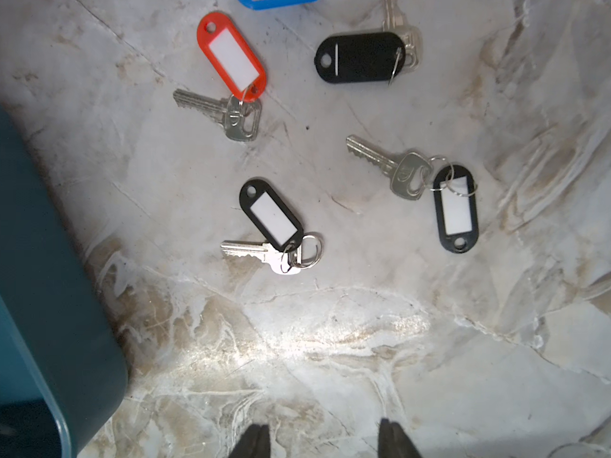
Looking across the image horizontally, which side of the gripper fingers is the black-tagged key near (x=355, y=58) on?
Answer: right
How should the gripper move laterally to back off from the red-tagged key near (x=220, y=41): to the right or to the left?
Answer: right
